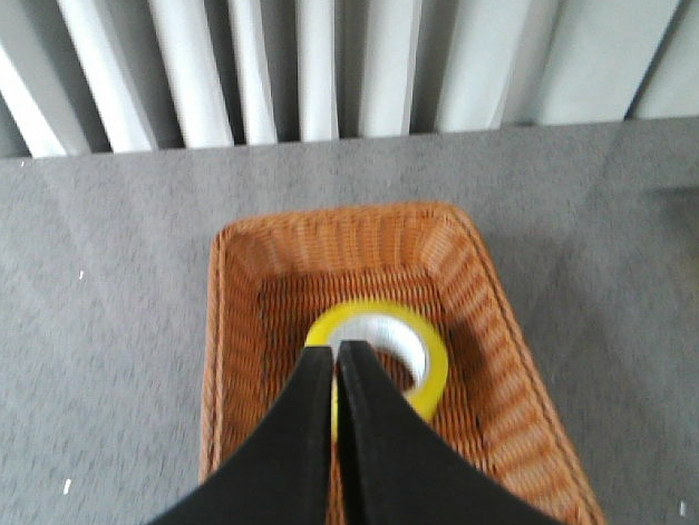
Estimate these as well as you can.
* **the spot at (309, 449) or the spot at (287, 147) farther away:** the spot at (287, 147)
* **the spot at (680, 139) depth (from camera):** 71.2 cm
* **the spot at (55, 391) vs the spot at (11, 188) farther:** the spot at (11, 188)
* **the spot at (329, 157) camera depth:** 67.9 cm
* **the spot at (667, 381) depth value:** 48.3 cm
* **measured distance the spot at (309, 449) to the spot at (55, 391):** 47.0 cm
